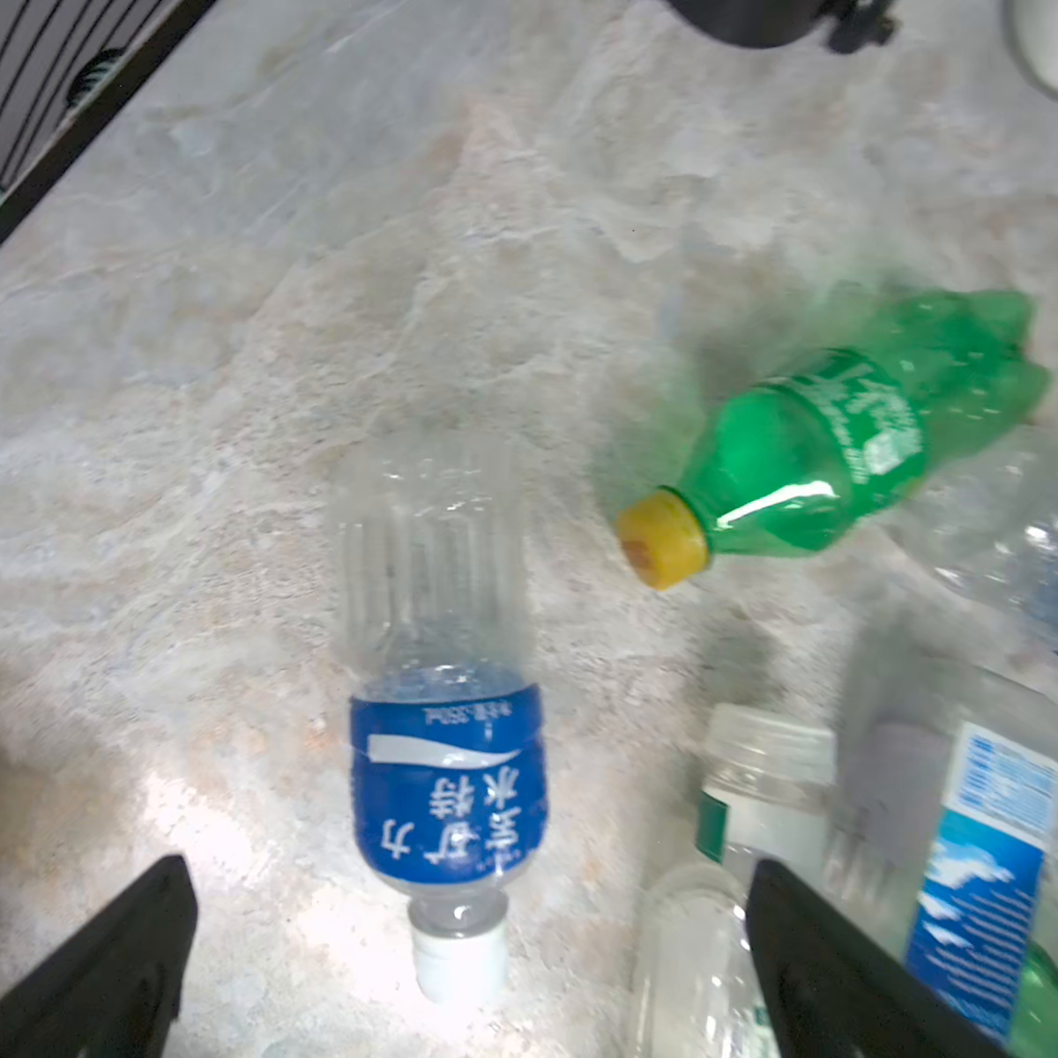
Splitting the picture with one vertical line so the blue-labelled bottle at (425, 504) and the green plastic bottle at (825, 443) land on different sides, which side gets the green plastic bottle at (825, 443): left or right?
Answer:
Right
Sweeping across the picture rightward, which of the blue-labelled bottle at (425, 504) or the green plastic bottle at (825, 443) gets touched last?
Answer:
The green plastic bottle
